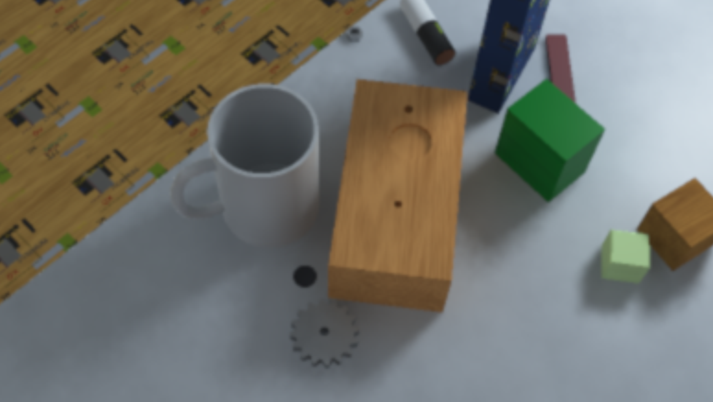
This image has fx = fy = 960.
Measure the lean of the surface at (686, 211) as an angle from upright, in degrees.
90°
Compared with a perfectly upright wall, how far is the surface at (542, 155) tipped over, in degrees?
1°
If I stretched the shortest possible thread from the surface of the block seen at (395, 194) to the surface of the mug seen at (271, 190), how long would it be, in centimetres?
1.8 cm
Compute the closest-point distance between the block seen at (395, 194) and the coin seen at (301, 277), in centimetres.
1.1 cm
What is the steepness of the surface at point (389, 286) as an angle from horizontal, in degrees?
90°
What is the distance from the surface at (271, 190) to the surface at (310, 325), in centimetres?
11.0 cm
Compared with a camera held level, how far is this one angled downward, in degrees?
61°
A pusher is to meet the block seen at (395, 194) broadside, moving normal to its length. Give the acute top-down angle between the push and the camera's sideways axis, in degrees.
4°
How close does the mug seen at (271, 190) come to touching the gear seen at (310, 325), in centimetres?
5.5 cm
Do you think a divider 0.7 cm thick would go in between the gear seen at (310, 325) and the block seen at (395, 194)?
no
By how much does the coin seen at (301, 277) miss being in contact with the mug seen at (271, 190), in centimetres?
2.2 cm
